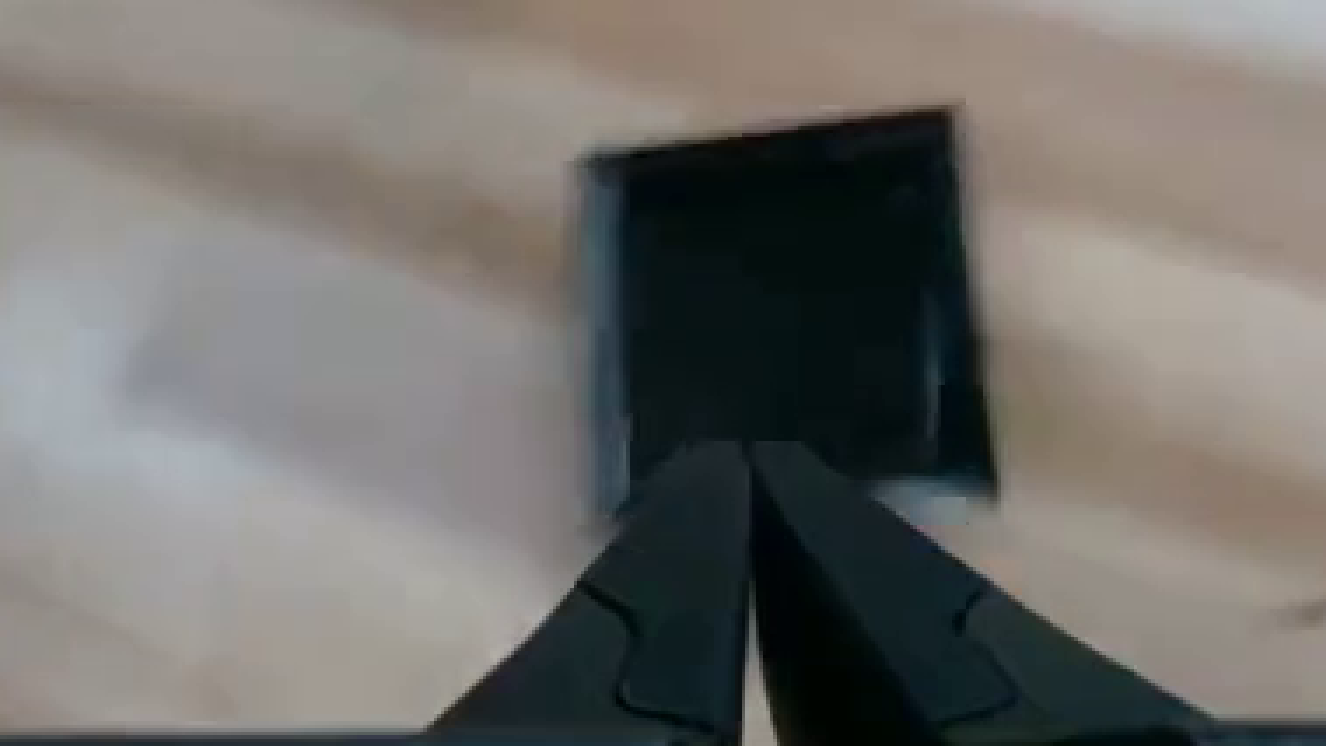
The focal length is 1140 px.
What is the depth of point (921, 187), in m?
0.189
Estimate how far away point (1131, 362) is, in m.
0.180
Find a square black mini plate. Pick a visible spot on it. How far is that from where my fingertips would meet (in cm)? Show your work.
Where the fingertips would meet: at (760, 479), depth ≈ 10.9 cm
Square black mini plate: at (774, 239), depth ≈ 19.2 cm
Ahead = object depth - fingertip depth = 19.2 - 10.9 = 8.3 cm
Right of the fingertips ≈ 1.1 cm
Down from the fingertips ≈ -2.6 cm
Straight-line distance = sqrt(ahead^2 + right^2 + down^2) = sqrt(8.3^2 + 1.1^2 + (-2.6)^2) = 8.8 cm
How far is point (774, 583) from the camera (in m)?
0.088
